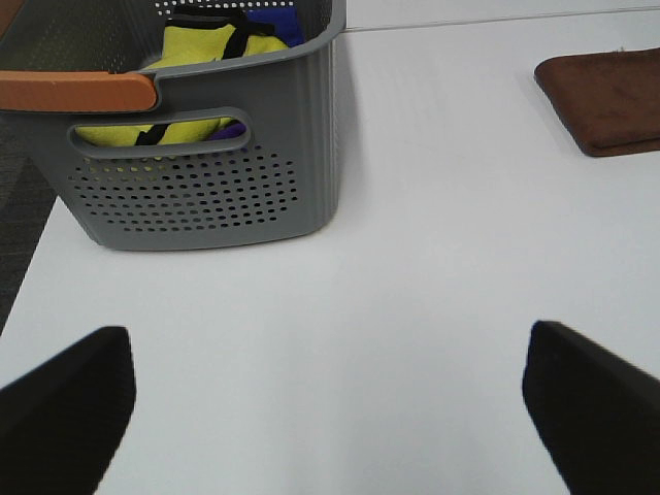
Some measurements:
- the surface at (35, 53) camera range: 41 centimetres
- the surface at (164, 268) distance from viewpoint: 43 centimetres
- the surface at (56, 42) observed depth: 44 centimetres
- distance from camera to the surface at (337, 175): 48 centimetres
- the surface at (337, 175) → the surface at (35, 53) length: 27 centimetres
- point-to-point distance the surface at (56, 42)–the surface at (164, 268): 22 centimetres
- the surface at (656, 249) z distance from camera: 42 centimetres
